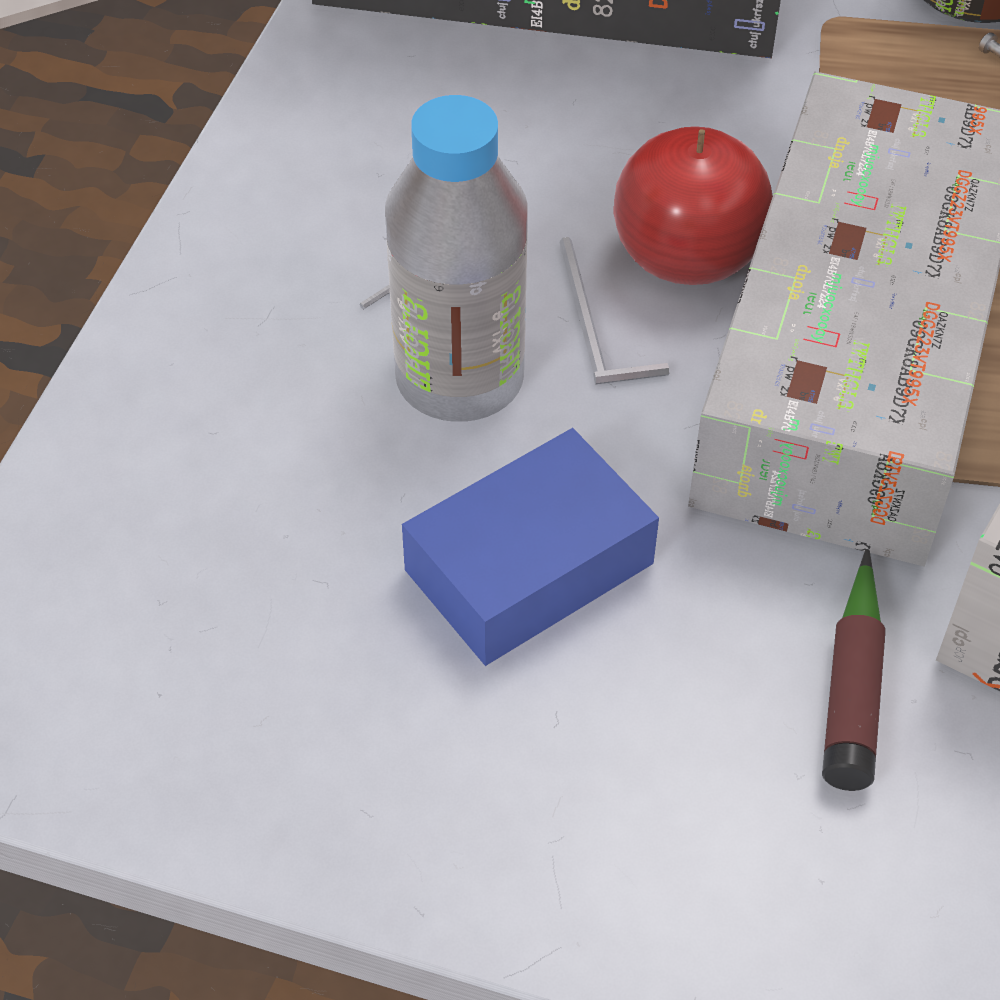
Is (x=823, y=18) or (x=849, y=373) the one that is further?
(x=823, y=18)

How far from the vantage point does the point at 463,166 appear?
635 mm

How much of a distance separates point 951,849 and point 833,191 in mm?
260

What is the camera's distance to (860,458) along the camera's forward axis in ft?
2.121

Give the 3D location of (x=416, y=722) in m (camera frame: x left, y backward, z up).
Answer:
(0.029, -0.645, -0.077)

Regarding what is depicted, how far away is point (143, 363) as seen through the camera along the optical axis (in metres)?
0.744

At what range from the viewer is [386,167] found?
32.03 inches

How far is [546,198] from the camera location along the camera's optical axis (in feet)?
2.632

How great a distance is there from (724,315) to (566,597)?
0.164 metres

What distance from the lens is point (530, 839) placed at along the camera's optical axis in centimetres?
61.8

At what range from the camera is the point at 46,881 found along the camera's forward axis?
634 millimetres

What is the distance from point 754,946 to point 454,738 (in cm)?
12.4

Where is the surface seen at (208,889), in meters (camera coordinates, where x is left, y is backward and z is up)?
(0.095, -0.607, -0.128)

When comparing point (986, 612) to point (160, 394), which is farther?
point (160, 394)

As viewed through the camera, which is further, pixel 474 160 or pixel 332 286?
pixel 332 286

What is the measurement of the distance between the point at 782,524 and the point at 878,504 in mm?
41

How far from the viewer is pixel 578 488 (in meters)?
0.671
